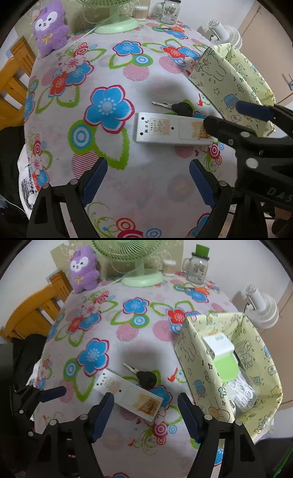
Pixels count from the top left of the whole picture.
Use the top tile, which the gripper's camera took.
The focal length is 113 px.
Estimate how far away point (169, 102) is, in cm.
19.6
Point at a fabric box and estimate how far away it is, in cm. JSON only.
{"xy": [231, 86], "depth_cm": 14.4}
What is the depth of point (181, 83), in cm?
21.5
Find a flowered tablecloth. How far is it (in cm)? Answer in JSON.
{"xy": [102, 106], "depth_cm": 17.9}
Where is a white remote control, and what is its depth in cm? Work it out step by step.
Pixel: (174, 131)
Edge pixels: (173, 145), (175, 115)
Size in pixels = √((175 - 173)² + (145 - 115)²) = 30 px
Real size ≈ 4.4 cm
Distance = focal length × real size / size in pixels = 113 × 4.4 / 30 = 16.6 cm
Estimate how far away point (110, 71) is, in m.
0.205
